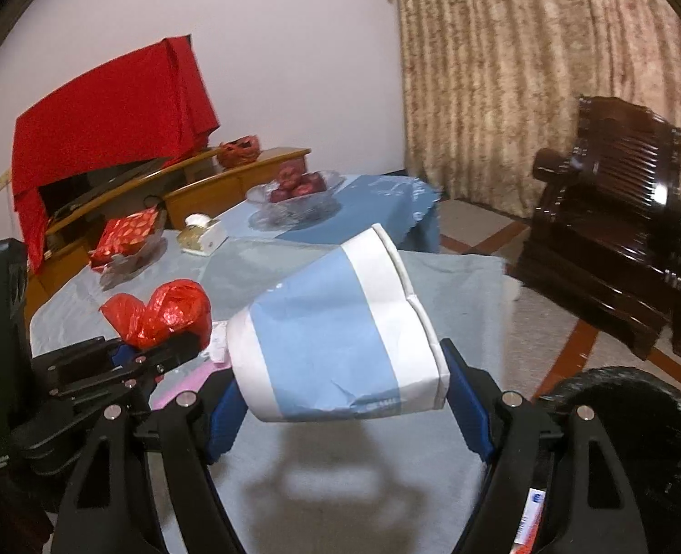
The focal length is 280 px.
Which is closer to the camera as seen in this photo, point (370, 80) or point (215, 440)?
point (215, 440)

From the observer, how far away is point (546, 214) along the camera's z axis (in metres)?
0.900

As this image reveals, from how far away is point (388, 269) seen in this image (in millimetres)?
94

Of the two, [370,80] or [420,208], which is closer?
[420,208]

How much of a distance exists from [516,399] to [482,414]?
13mm

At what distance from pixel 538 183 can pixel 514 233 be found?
0.437 m

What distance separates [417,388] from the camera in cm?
8.6

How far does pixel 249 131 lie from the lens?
1.546 meters

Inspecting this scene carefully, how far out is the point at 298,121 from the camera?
1704 mm

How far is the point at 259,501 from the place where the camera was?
0.604 feet

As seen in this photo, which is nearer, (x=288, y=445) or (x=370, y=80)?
(x=288, y=445)

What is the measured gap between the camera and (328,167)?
2.001 m

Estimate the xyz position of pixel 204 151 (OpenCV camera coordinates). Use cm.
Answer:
(-67.8, -61.3, 116.2)

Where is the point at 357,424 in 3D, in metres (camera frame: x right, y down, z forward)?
(0.016, 0.146, 0.248)

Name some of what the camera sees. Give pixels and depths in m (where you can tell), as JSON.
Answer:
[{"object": "black-lined bin", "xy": [632, 426]}, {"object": "blue-and-white paper cup", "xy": [336, 335], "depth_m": 0.090}, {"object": "red bag", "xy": [163, 314], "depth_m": 0.150}]

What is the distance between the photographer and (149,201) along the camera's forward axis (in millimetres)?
1193

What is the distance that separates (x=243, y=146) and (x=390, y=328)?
1.497m

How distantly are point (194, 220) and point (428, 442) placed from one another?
67.3cm
